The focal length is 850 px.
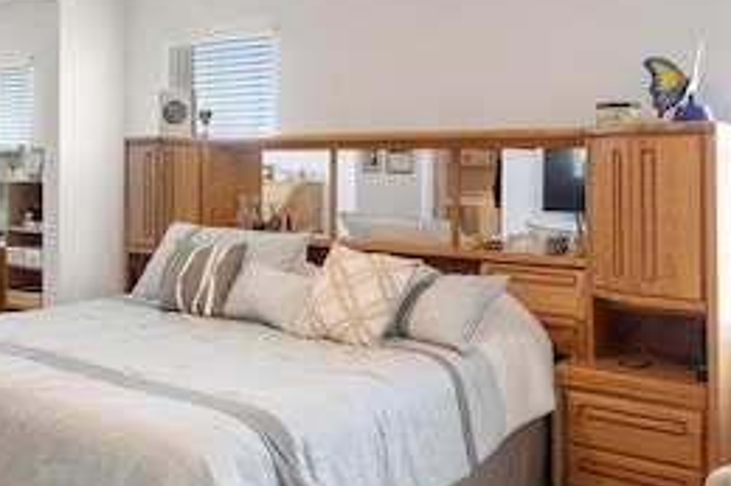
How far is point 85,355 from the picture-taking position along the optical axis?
2.94m

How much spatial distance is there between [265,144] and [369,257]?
1.40 meters

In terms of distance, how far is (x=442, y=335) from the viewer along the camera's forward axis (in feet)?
10.5

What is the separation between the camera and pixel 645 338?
3795 millimetres

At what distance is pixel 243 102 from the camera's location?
16.8ft

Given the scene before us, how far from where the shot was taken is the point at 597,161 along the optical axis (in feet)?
11.2

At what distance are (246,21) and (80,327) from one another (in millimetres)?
2301

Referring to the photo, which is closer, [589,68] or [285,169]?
[589,68]

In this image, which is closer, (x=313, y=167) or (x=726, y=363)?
(x=726, y=363)

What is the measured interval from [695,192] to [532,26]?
1197 mm

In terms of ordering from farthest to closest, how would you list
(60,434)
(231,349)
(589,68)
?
(589,68)
(231,349)
(60,434)

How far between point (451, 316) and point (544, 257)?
0.64 metres

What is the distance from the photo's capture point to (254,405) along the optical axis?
2.40 metres

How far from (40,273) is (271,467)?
408 cm

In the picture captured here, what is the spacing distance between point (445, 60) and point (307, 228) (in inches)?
45.0

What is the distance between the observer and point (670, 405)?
10.7 feet

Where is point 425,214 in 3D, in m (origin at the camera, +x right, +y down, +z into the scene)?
(0.28, -0.15, 4.09)

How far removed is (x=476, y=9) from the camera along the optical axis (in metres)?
4.09

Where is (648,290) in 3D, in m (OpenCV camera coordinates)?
(1.06, 0.17, 3.31)

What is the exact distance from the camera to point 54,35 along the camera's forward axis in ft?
17.0

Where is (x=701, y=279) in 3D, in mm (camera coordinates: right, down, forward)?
(1214, 122, 3189)

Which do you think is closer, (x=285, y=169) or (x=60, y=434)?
(x=60, y=434)

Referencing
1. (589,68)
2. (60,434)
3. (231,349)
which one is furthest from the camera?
(589,68)
